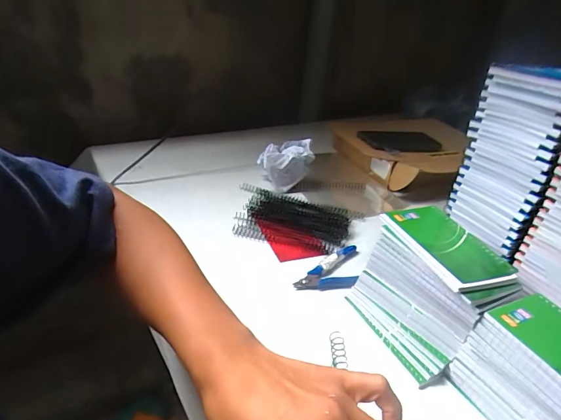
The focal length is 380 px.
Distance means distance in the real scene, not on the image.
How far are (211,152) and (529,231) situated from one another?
606 mm

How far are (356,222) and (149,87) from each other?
566mm

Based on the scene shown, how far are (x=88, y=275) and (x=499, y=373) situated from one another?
362 mm

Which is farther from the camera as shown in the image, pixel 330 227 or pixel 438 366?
pixel 330 227

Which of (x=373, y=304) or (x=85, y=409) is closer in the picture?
(x=373, y=304)

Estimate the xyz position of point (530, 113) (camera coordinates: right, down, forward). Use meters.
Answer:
(0.248, -0.096, 0.373)

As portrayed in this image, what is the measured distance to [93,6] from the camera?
0.730m

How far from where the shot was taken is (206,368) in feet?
0.753

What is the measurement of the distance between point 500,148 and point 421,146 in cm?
38.9

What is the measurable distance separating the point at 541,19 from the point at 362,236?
1.170 metres

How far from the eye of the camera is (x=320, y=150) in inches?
35.81

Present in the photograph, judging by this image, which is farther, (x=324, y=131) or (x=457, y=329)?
(x=324, y=131)

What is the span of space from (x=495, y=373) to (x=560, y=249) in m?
0.140

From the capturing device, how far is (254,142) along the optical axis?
900 mm

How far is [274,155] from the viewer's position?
0.679m

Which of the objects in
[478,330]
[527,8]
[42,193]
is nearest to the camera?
[42,193]

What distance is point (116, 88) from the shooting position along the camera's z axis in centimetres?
83.5

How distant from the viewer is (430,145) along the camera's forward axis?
2.577 feet

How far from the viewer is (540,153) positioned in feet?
1.220

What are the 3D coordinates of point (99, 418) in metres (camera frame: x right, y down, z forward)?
(-0.515, 0.593, 1.068)

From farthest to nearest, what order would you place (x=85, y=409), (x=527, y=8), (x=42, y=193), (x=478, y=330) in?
(x=527, y=8) → (x=85, y=409) → (x=478, y=330) → (x=42, y=193)

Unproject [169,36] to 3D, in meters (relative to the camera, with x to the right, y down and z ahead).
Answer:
(-0.233, -0.365, 0.788)

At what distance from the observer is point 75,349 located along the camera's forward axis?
962 mm
